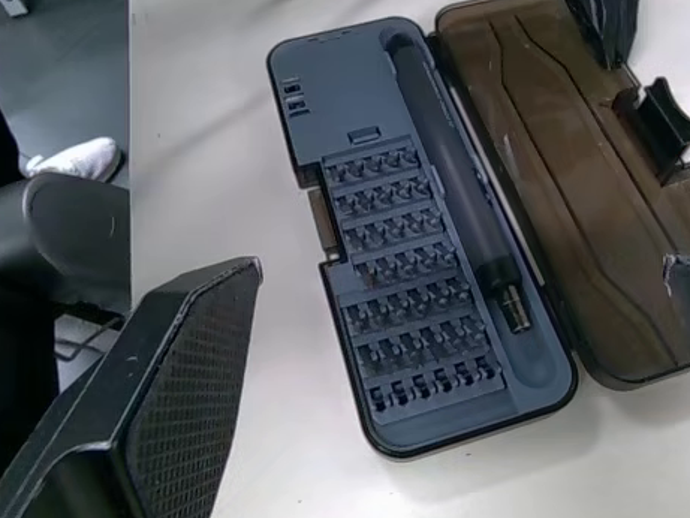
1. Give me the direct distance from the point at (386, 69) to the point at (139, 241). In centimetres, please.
Approximately 14.1 centimetres.
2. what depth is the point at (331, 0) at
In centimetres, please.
I'd say 32.7 centimetres.
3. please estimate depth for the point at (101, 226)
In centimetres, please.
It's about 43.5 centimetres away.
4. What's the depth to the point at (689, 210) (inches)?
Close to 9.6 inches.
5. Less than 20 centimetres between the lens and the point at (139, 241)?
No
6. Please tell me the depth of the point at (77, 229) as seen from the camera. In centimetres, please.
Depth: 41.3 centimetres.
